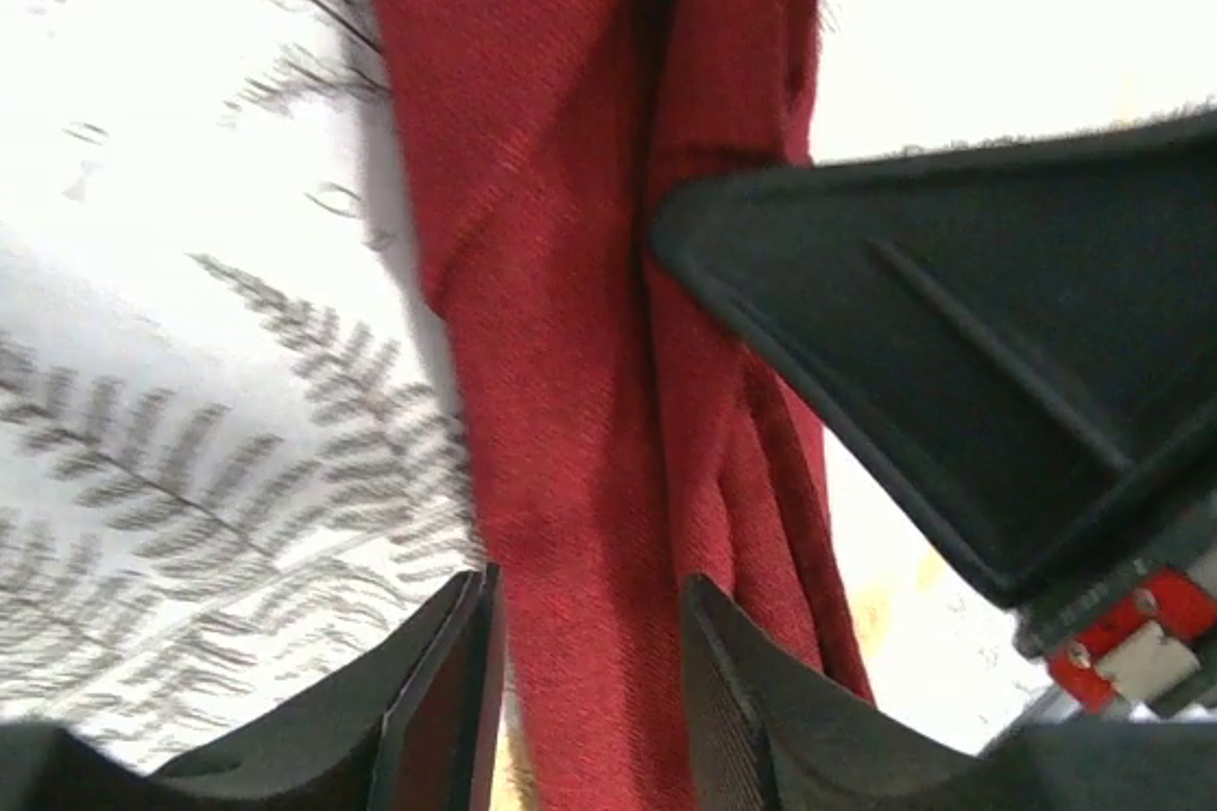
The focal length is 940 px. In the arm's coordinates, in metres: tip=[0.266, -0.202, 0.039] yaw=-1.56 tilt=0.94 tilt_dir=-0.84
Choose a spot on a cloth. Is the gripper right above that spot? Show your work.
Cloth: at (603, 55)
Where the gripper would land: (473, 534)
Error right in the image ≈ 0.019 m
Error up in the image ≈ 0.080 m
Image right, in the arm's axes = (cos(yaw), sin(yaw)) = (cos(-1.56), sin(-1.56)) = (0.011, -1.000)
Image up, in the arm's axes = (-sin(yaw), cos(yaw)) = (1.000, 0.011)
Move = error right * image right + error up * image up = 0.019 * (0.011, -1.000) + 0.080 * (1.000, 0.011) = (0.080, -0.018) m
Target = tip + move = (0.266, -0.202) + (0.080, -0.018) = (0.346, -0.220) m
Distance to move = sqrt(0.080^2 + (-0.018)^2) = 0.082 m
Lined up (within 0.02 m)? 0.082 >= 0.02, so no
